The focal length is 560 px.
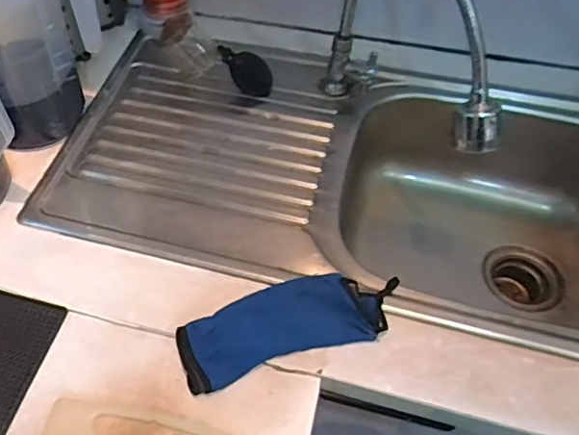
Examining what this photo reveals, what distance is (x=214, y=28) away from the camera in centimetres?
101.0

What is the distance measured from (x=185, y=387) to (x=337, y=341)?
0.545ft

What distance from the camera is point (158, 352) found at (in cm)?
59.2

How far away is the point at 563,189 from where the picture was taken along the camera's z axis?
93.9cm

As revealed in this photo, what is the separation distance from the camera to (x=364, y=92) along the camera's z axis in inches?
33.16

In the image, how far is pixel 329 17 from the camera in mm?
906

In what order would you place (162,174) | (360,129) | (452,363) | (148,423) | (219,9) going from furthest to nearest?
(219,9) > (360,129) > (162,174) > (452,363) > (148,423)

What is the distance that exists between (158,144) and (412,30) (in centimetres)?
44.7

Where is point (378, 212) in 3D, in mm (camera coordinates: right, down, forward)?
(139, -8, 940)

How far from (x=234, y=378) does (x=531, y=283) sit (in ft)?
1.807

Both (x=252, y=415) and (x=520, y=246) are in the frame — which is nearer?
(x=252, y=415)

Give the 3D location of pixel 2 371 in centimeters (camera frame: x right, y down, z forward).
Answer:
(-30.6, 16.4, 56.4)

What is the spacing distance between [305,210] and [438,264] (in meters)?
0.258

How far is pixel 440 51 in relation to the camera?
911 millimetres

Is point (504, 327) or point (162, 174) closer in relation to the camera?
point (504, 327)

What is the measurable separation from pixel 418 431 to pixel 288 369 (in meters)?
0.188

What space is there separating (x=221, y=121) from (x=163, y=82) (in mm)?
131

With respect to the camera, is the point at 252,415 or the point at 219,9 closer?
the point at 252,415

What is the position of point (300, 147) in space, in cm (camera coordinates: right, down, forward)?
(1.2, -9.7, 79.6)

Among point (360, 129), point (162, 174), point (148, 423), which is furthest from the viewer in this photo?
point (360, 129)

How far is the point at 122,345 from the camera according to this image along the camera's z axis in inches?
23.39

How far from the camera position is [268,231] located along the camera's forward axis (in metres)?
0.700

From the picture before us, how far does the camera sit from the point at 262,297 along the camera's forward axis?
63.1cm
